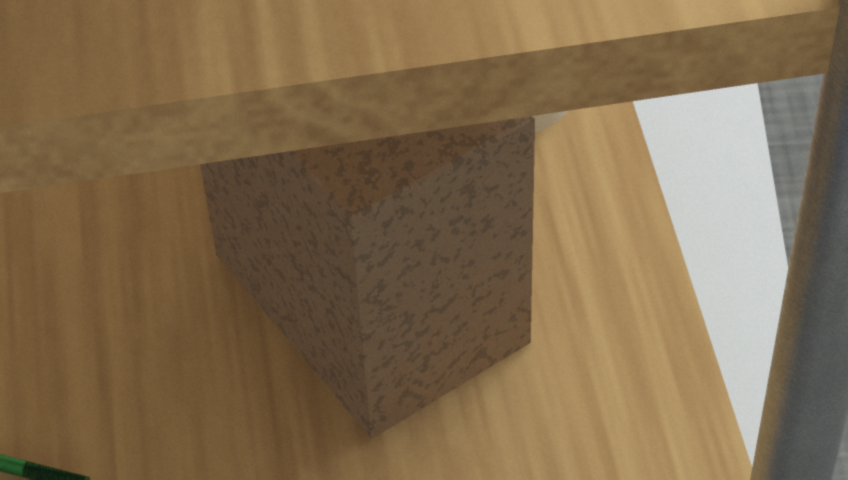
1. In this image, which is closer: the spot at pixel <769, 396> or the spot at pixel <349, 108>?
The spot at pixel <349, 108>.
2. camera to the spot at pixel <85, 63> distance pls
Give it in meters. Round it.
Around 0.37 m.
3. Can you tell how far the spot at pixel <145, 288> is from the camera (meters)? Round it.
Around 0.60 m.
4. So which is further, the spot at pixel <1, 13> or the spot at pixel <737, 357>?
The spot at pixel <737, 357>.
